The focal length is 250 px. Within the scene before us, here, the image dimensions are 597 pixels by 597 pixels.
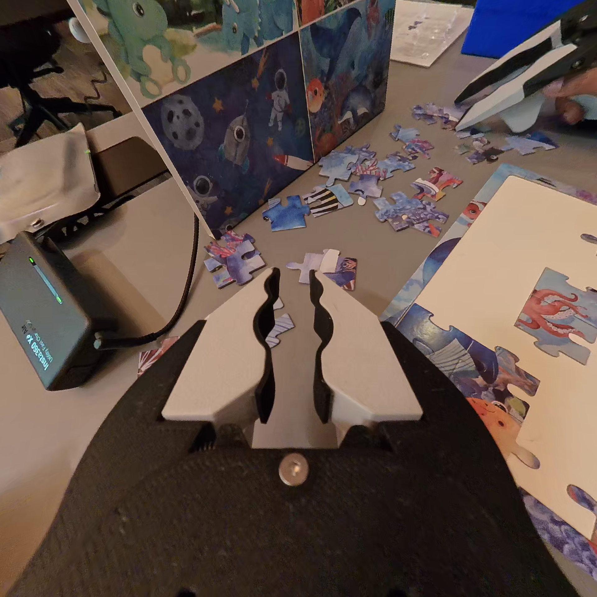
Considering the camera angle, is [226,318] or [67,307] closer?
[226,318]

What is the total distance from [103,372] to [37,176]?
0.823 ft

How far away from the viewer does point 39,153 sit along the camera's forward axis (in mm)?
301

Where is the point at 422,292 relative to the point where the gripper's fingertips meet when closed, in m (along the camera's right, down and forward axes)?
(0.103, 0.009, 0.055)

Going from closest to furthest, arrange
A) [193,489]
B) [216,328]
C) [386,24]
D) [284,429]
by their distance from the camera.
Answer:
1. [193,489]
2. [216,328]
3. [284,429]
4. [386,24]

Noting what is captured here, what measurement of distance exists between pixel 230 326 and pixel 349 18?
316mm

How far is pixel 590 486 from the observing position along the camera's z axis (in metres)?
0.143

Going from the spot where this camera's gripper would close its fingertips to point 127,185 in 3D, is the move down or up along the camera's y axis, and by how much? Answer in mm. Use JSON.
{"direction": "up", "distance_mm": 116}

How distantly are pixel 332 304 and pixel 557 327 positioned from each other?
19.9cm

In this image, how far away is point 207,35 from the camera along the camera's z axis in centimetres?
16.2

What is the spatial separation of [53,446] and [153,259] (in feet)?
0.504

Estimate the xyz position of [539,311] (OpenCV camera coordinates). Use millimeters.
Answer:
(188, 10, 195)

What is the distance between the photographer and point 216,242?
0.800 ft

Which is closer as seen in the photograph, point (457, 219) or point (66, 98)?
point (457, 219)

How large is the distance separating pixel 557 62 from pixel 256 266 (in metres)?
0.343

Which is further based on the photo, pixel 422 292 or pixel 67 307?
pixel 422 292

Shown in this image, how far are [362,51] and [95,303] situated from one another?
1.149 ft

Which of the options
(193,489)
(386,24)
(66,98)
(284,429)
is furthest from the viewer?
(66,98)

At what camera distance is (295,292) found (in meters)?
0.214

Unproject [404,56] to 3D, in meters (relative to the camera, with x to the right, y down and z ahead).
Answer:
(0.174, -0.397, 0.412)

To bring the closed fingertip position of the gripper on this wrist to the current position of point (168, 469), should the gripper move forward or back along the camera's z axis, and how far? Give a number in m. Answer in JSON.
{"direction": "back", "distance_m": 0.102}

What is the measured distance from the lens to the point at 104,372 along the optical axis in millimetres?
187

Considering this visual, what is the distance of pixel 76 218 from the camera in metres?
0.245

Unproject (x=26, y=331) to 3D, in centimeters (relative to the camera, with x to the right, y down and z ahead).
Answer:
(-19.3, 2.4, 17.8)

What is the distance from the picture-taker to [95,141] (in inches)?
13.24

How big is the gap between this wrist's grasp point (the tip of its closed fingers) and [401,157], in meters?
0.237

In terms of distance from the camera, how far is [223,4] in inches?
6.34
